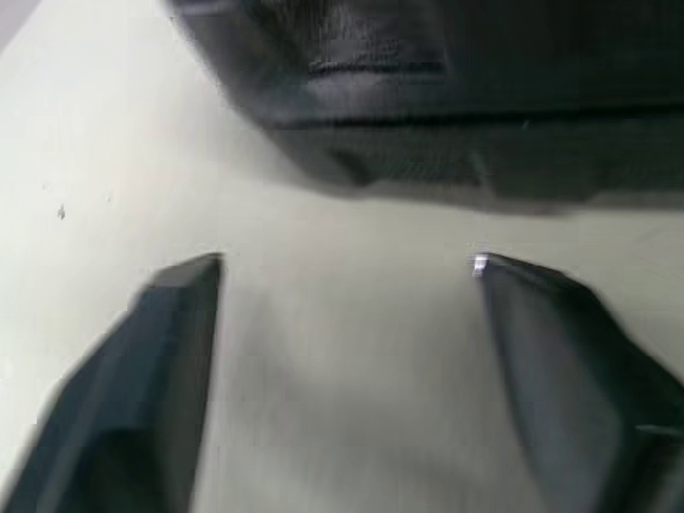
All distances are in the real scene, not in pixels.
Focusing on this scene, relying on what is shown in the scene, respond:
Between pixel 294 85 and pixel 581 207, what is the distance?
0.06 metres

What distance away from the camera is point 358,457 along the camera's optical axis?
0.325 feet

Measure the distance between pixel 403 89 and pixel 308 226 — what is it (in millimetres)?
45

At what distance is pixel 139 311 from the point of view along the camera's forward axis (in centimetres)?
7.4

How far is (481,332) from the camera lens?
10.4cm

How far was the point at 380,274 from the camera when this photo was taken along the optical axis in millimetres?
116

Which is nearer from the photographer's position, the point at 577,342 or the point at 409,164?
the point at 577,342

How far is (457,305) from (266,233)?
0.05m

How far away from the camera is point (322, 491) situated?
9.8 centimetres

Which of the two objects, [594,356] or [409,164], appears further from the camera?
[409,164]

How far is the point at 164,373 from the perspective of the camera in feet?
0.22

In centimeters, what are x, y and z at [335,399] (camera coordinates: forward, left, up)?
(10.6, 0.1, -2.7)

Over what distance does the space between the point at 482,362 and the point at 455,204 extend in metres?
0.04

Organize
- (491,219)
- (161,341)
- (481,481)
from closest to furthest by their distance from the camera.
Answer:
(161,341) → (481,481) → (491,219)

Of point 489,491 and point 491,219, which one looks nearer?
point 489,491

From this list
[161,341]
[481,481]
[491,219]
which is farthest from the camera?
[491,219]

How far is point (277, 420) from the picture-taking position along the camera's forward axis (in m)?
0.11

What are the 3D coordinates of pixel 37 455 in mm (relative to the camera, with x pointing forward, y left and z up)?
(64, 36, -24)

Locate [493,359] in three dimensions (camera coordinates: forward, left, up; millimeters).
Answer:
(100, -27, -18)

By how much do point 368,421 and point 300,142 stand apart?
2.16 inches

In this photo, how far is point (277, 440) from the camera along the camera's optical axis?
4.10 inches

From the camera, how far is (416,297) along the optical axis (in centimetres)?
11.1
